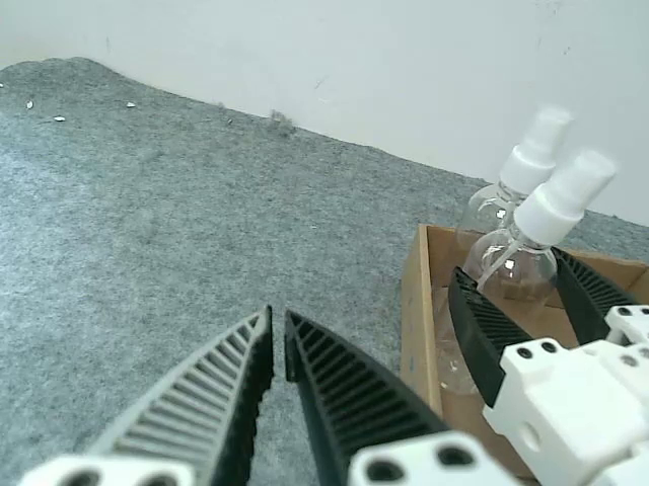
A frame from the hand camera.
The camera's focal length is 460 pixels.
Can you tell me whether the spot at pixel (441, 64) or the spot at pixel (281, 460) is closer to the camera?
The spot at pixel (281, 460).
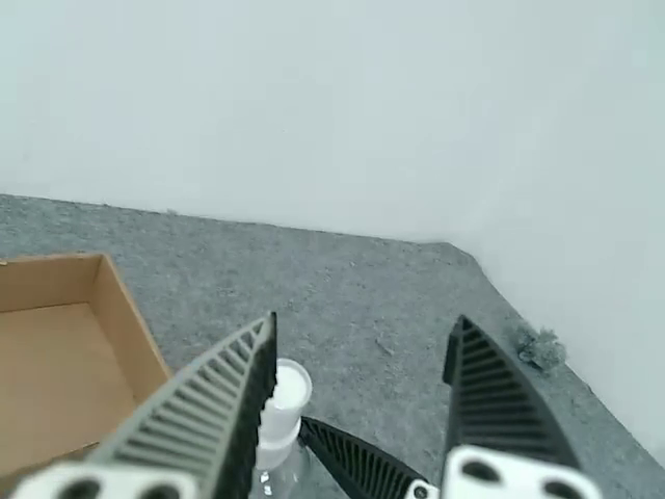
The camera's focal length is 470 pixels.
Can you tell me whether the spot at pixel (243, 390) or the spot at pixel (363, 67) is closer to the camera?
The spot at pixel (243, 390).
